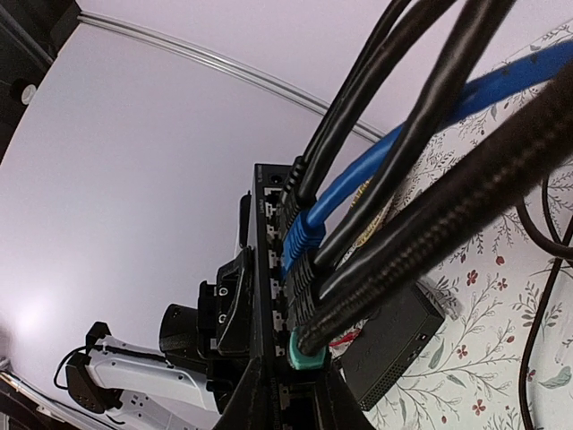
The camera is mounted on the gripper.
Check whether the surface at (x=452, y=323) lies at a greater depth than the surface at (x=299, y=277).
Yes.

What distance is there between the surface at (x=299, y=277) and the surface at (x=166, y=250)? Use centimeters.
64.0 cm.

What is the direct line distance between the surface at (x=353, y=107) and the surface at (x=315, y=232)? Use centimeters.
3.8 cm.

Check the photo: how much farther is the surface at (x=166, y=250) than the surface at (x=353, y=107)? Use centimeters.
58.6 cm.

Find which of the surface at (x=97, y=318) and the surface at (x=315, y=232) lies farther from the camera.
The surface at (x=97, y=318).

